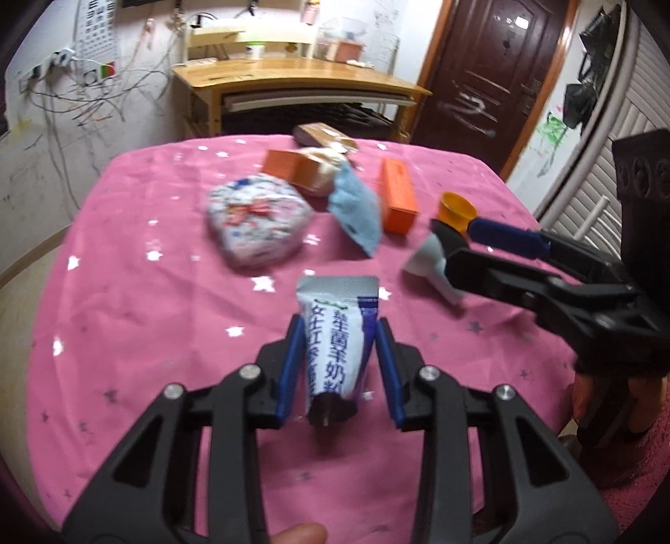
> Does the gap between the lens and the spot at (296, 368) exceed 7 centimetres? Write 1 for yes and 0 for no.
1
> Determine the distance from the spot at (319, 468) to the spot at (370, 56). Answer in centimetres. Leave out the unit.
206.8
> How much distance separates the camera from the spot at (370, 56)? Answer in centimetres. Leave out the unit.
139.7
> Work out how far the spot at (317, 216) is from the camera's viewpoint. Answer in centimetres. Leave out the unit.
20.2
> How far back from the lens is the spot at (150, 197)? Answer in centimetres. Leave out the unit.
18.1
> Which one is closer to the lens, the spot at (263, 338) or the spot at (319, 468), in this image?
spot at (319, 468)
